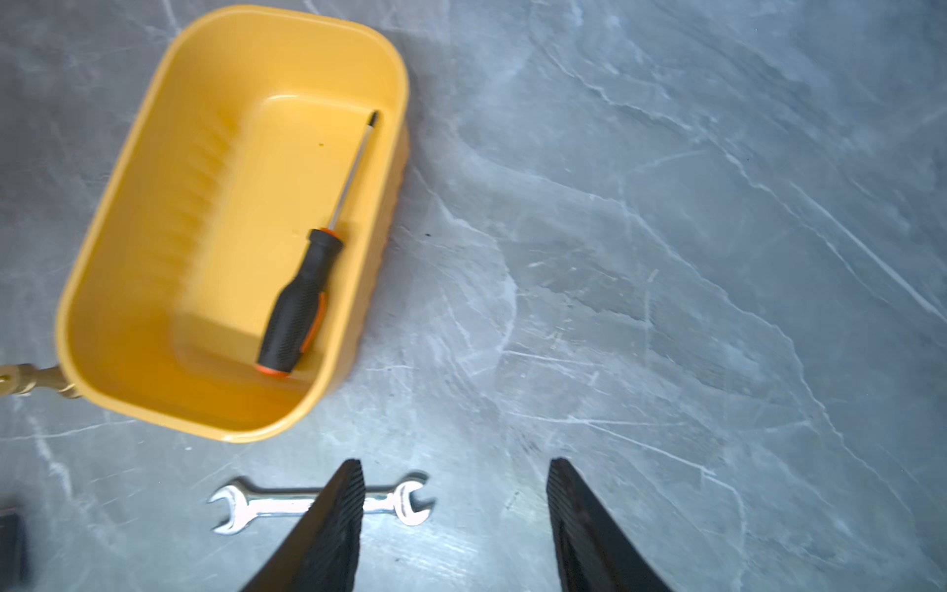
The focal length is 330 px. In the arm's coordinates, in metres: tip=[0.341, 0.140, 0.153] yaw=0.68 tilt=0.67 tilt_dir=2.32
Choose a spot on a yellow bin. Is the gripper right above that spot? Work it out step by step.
Yellow bin: pixel (271, 83)
Going straight down, the gripper lands at: (471, 409)
Error right in the image ≈ -0.158 m
Error up in the image ≈ 0.234 m
Image right, in the arm's axes = (cos(yaw), sin(yaw)) = (cos(0.68), sin(0.68)) = (0.778, 0.629)
Image up, in the arm's axes = (-sin(yaw), cos(yaw)) = (-0.629, 0.778)
Move = error right × image right + error up × image up = -0.158 × (0.778, 0.629) + 0.234 × (-0.629, 0.778) = (-0.270, 0.083) m
Goal = tip + move = (0.341, 0.140) + (-0.270, 0.083) = (0.071, 0.223) m
Distance to move = √((-0.270)² + 0.083²) = 0.282 m
Lined up (within 0.02 m)? 0.282 ≥ 0.02, so no
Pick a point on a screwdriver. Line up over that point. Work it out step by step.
Screwdriver: pixel (297, 313)
Going straight down, the gripper lands at: (471, 409)
Error right in the image ≈ -0.113 m
Error up in the image ≈ 0.059 m
Image right, in the arm's axes = (cos(yaw), sin(yaw)) = (cos(0.68), sin(0.68)) = (0.778, 0.629)
Image up, in the arm's axes = (-sin(yaw), cos(yaw)) = (-0.629, 0.778)
Move = error right × image right + error up × image up = -0.113 × (0.778, 0.629) + 0.059 × (-0.629, 0.778) = (-0.125, -0.025) m
Goal = tip + move = (0.341, 0.140) + (-0.125, -0.025) = (0.216, 0.115) m
Distance to move = √((-0.125)² + (-0.025)²) = 0.127 m
Lined up to begin with (within 0.02 m)? 0.127 ≥ 0.02, so no
